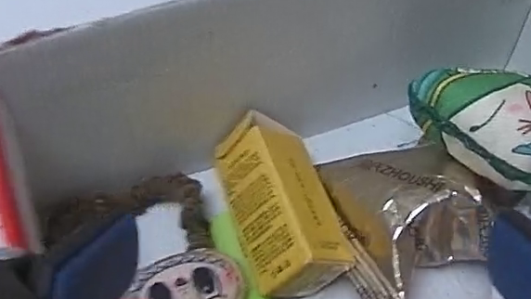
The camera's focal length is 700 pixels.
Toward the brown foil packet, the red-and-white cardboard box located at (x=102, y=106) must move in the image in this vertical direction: down.
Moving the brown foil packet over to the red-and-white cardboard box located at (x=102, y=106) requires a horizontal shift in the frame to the left.
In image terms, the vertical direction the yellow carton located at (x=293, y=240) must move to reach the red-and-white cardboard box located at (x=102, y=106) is up.
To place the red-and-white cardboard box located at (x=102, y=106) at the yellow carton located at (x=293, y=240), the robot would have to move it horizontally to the right in the image.
